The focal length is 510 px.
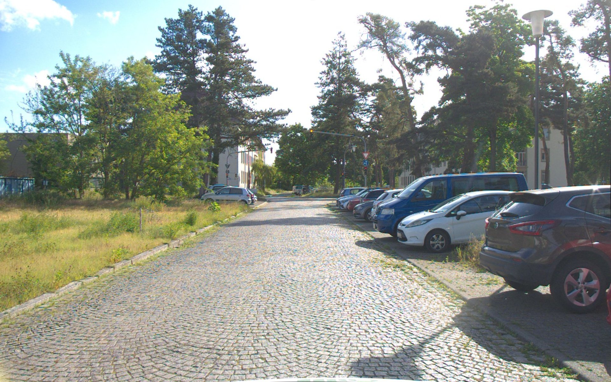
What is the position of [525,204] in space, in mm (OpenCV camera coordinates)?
(3049, 218, 7274)

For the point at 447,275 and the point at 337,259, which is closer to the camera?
the point at 447,275

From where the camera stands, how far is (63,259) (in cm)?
1054

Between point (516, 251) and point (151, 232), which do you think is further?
point (151, 232)

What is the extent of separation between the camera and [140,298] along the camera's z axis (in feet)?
24.1

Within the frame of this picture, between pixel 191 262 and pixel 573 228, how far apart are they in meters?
7.45

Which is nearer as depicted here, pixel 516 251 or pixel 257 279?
pixel 516 251

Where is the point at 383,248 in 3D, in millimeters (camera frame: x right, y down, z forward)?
(2014, 1591, 14227)

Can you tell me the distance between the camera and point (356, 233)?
1837 cm

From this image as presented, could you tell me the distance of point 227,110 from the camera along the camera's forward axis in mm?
57691

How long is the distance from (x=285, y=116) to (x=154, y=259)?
49244 millimetres

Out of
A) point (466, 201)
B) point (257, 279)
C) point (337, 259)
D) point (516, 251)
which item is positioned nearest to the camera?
point (516, 251)

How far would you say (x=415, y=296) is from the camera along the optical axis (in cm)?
755

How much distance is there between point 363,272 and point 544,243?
3.64 metres

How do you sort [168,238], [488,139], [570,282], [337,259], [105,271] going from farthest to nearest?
[488,139], [168,238], [337,259], [105,271], [570,282]

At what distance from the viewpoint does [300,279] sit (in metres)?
8.58

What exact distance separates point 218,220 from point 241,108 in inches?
1492

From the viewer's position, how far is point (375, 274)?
9.51 meters

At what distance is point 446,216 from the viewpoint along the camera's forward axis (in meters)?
13.1

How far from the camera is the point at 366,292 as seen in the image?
7615 mm

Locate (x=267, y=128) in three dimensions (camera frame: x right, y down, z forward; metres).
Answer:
(-4.84, -6.26, 57.13)

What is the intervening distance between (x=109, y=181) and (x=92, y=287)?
28.5m

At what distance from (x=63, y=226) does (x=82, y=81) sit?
78.4 feet
